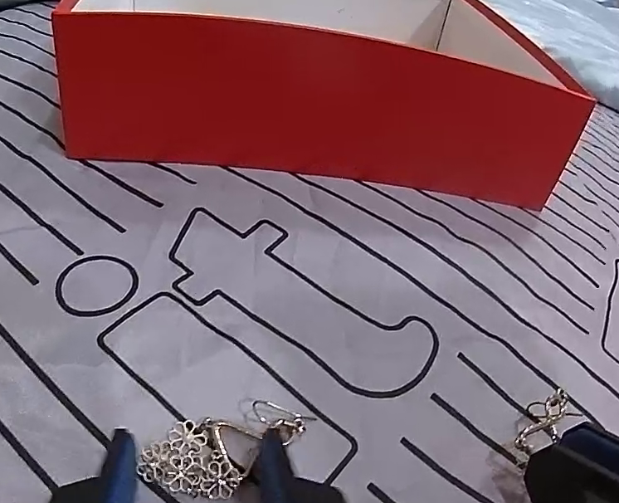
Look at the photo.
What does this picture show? A gripper is near a piece of flower-patterned metal jewelry on a pale fabric with black line designs, with an open box behind it.
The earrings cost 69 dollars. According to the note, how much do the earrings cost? The earrings cost 69 dollars.
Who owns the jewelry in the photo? The photo can't tell us who owns the jewelry.
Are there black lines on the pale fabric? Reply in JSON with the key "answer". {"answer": "yes"}
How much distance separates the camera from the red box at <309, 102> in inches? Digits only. 7.5
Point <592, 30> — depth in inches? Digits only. 23.4
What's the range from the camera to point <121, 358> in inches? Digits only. 5.3
